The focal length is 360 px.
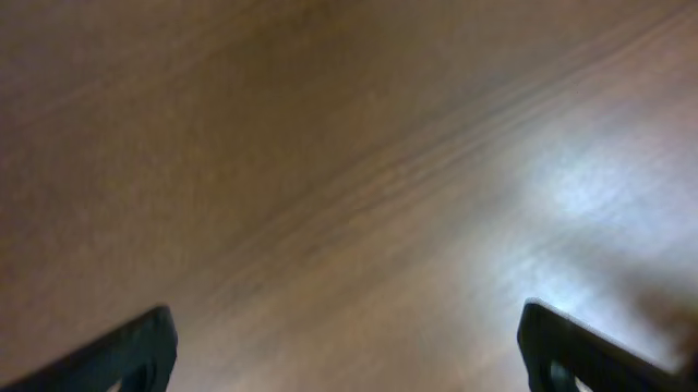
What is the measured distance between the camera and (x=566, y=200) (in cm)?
31.4

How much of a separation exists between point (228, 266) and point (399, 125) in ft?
0.575

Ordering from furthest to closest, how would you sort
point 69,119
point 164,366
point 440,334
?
point 440,334, point 69,119, point 164,366

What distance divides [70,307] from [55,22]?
0.672 ft

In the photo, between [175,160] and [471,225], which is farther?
[471,225]

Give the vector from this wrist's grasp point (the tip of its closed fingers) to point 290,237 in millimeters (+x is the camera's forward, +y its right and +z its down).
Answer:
(186, -47, -1)

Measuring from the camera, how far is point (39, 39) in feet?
0.797

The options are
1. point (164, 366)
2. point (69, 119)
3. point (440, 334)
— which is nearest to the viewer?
point (164, 366)

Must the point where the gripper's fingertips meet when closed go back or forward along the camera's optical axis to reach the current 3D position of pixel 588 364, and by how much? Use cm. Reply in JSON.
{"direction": "back", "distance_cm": 2.7}

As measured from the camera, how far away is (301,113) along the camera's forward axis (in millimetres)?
274

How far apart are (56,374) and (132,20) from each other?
10.56 inches

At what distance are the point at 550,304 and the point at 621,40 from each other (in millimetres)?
243

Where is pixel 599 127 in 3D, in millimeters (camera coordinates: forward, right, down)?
(313, 221, -62)

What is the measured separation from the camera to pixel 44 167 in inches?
9.86

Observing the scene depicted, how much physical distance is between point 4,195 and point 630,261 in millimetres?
519

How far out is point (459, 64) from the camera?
0.289 m

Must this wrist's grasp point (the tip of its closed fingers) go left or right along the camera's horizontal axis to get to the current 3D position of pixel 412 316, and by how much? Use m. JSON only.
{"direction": "right", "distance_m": 0.054}

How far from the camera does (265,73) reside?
0.267 metres

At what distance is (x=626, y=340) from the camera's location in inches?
13.28

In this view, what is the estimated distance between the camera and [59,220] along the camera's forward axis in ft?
0.837

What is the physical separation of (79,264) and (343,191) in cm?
20.4

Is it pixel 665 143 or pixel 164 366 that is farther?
pixel 665 143

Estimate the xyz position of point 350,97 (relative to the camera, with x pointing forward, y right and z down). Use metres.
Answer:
(0.278, 0.000, -0.078)

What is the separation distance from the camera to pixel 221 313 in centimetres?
27.8

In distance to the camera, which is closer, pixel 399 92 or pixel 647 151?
pixel 399 92

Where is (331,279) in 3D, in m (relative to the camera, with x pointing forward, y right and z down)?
(0.289, -0.016, 0.067)

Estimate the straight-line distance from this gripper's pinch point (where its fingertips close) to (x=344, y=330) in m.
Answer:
0.214
